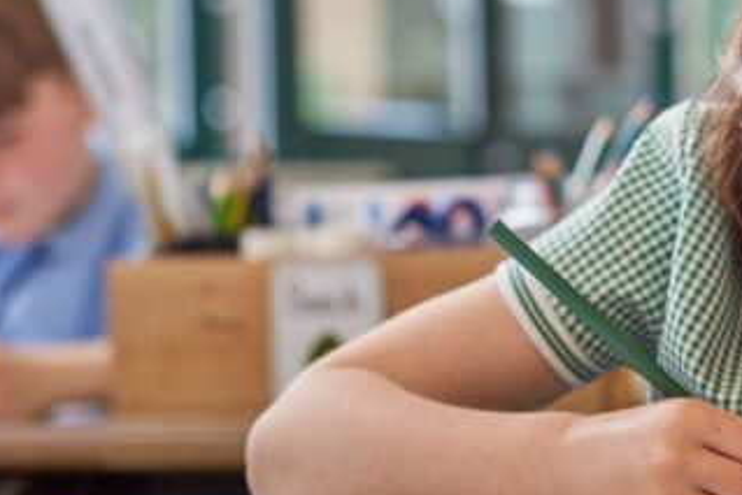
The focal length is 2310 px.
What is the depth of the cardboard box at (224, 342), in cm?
212.3
